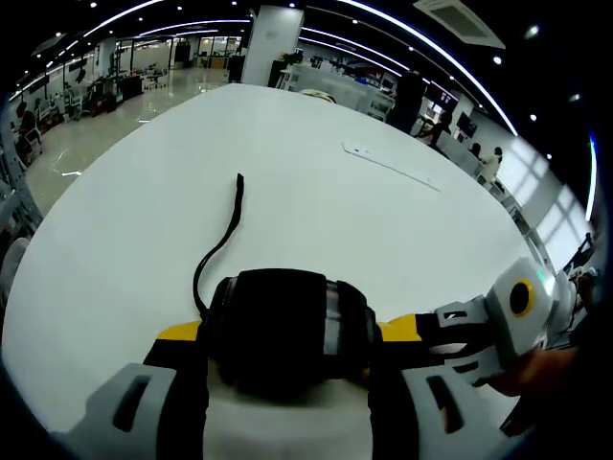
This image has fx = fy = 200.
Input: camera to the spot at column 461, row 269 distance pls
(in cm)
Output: 24.6 centimetres
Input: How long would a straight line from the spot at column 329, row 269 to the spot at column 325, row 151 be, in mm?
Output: 254 millimetres
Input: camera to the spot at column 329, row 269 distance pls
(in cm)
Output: 18.5 centimetres
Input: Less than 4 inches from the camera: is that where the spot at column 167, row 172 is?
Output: No
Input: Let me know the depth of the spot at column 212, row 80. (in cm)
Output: 344.7 centimetres
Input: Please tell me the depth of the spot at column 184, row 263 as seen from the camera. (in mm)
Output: 149 millimetres
